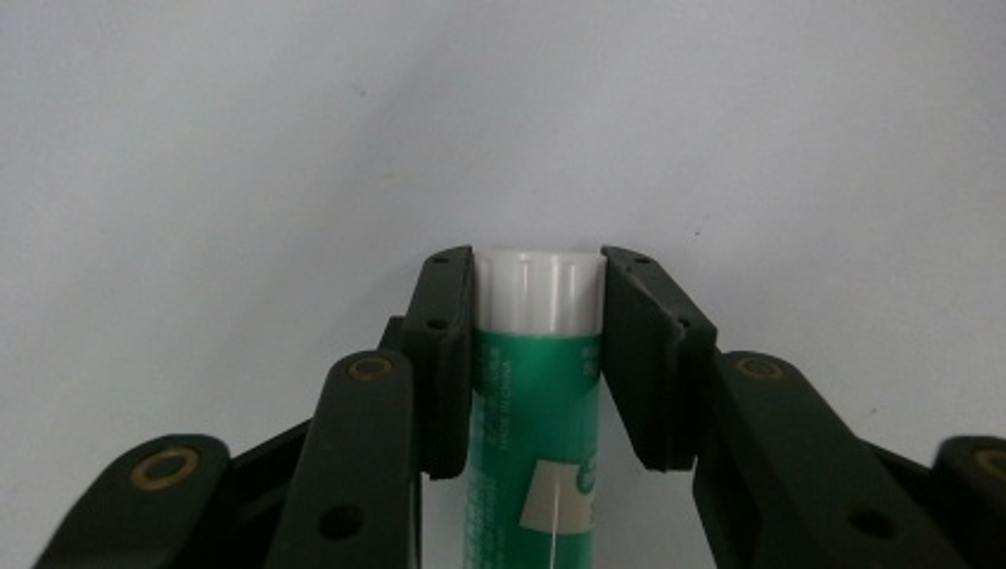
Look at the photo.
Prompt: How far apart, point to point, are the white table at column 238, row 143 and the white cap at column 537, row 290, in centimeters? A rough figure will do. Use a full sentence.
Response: The straight-line distance between the white table at column 238, row 143 and the white cap at column 537, row 290 is 8 centimeters.

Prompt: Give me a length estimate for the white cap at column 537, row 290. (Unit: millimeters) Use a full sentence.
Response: The longest side of the white cap at column 537, row 290 is approximately 21 millimeters.

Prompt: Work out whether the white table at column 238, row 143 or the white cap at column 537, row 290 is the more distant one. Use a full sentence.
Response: Of the white table at column 238, row 143 and the white cap at column 537, row 290, the more distant from the viewpoint is the white table.

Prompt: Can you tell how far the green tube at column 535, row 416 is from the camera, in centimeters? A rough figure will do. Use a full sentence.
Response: The estimated depth of the green tube at column 535, row 416 from the camera is 8 centimeters.

